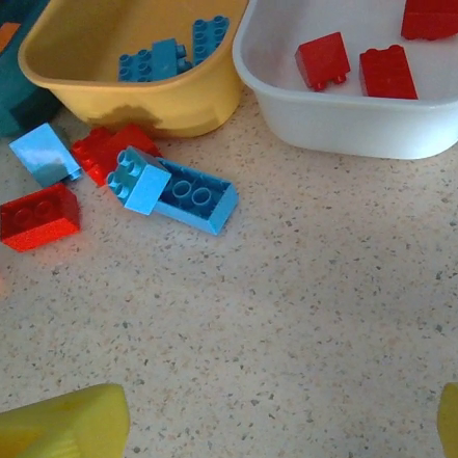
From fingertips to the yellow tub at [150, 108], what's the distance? Approx. 10 in
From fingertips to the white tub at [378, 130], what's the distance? Approx. 8 in
